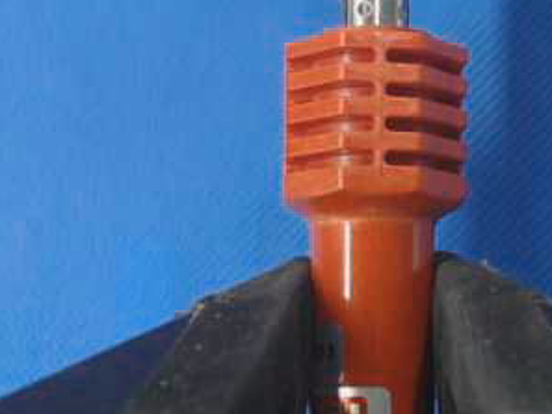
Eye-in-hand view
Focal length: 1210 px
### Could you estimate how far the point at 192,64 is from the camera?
0.200 meters

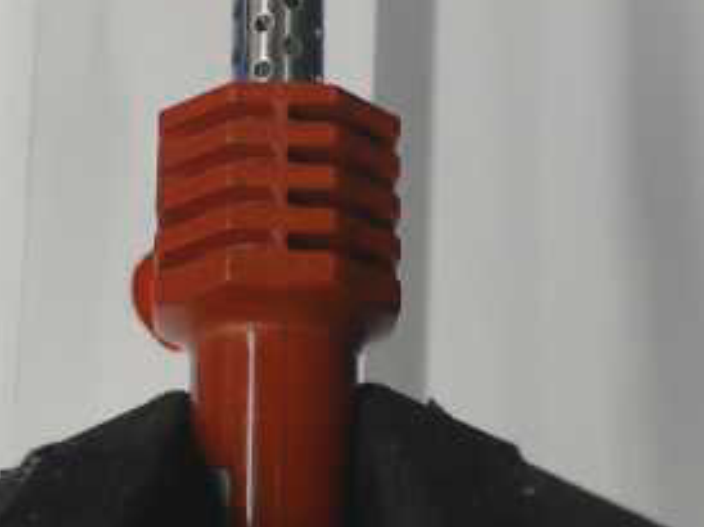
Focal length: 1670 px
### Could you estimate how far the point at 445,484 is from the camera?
0.115 meters

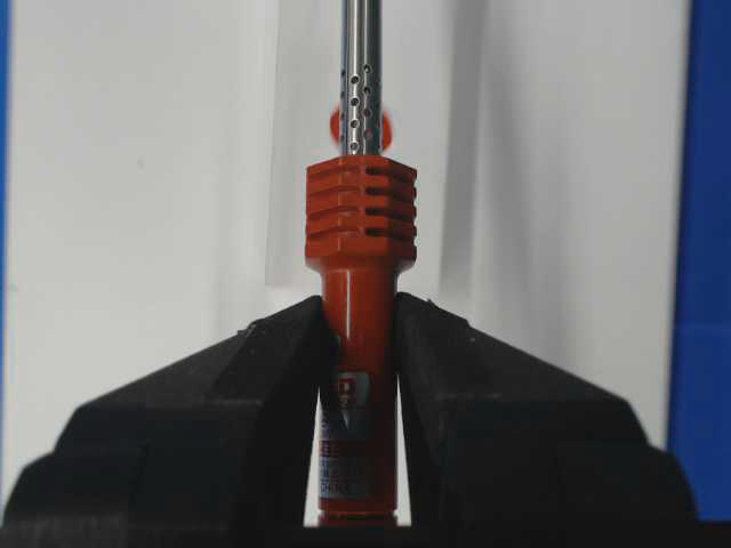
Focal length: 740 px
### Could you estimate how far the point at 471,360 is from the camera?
0.101 meters

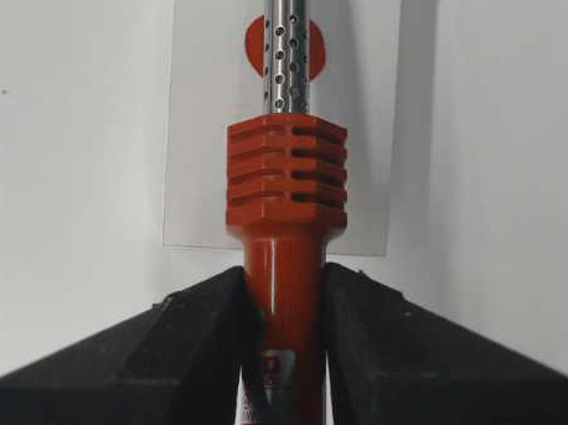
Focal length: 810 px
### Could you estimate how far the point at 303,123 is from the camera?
0.155 meters

